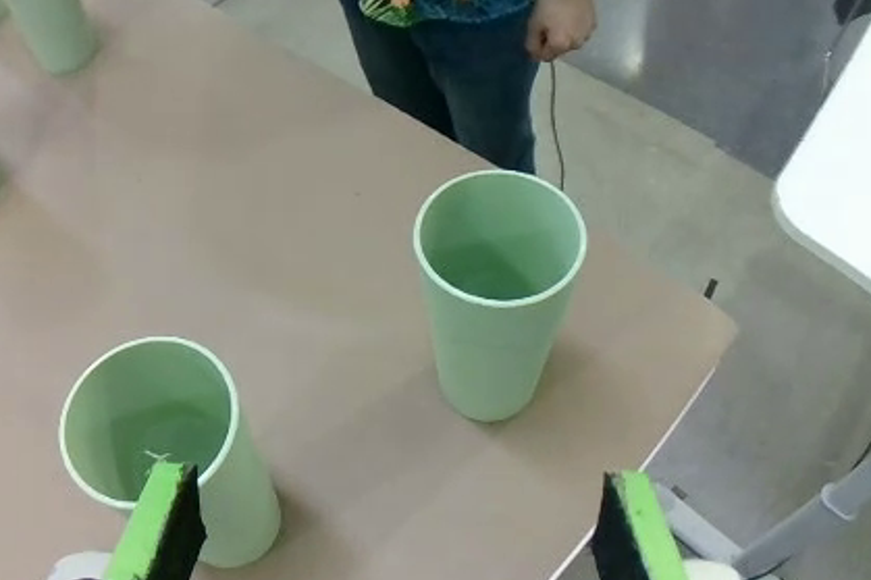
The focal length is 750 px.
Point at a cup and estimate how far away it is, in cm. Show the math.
Location: (499, 238)
Opposite edges: (425, 296), (568, 296)
Span in pixels = 568 − 425 = 143 px
Actual span ≈ 7.3 cm
Distance from the camera = focal length × actual span ÷ span in pixels = 750 × 7.3 ÷ 143 = 38.3 cm
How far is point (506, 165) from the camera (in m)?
1.10
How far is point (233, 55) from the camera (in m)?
0.75
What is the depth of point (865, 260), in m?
0.54
